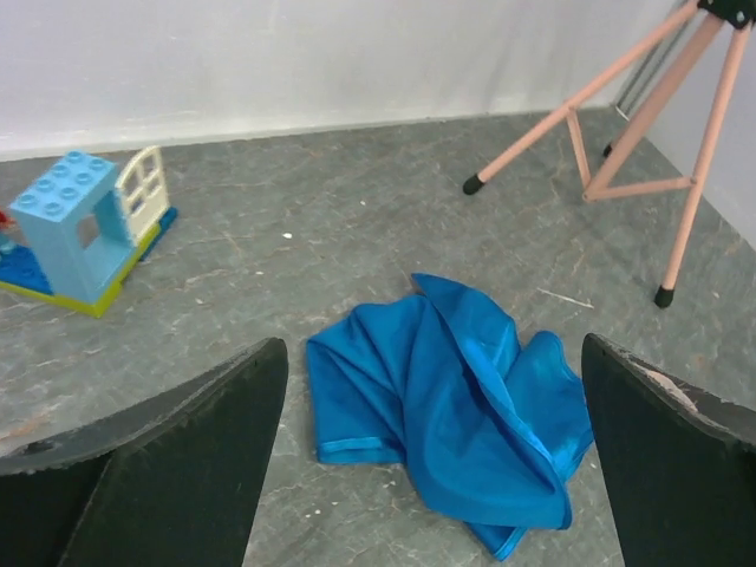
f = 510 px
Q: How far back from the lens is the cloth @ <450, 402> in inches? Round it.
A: Approximately 16 in
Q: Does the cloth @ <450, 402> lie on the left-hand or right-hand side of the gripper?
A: Right
